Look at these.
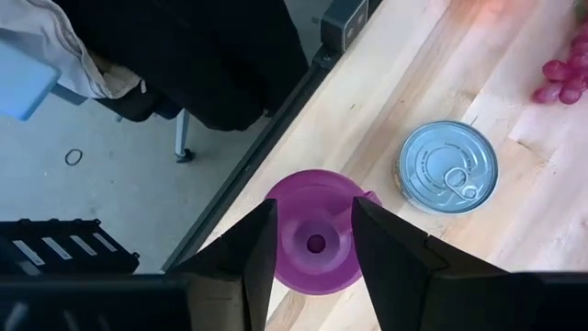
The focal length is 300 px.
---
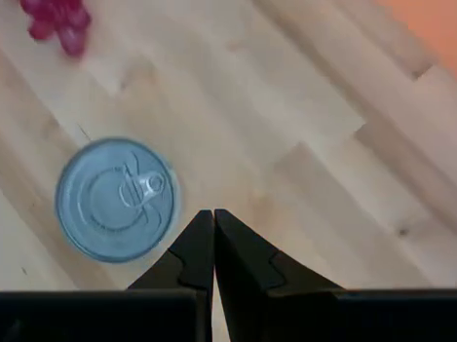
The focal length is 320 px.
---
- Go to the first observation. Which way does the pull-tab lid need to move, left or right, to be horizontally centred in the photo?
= left
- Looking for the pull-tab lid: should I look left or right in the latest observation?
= left
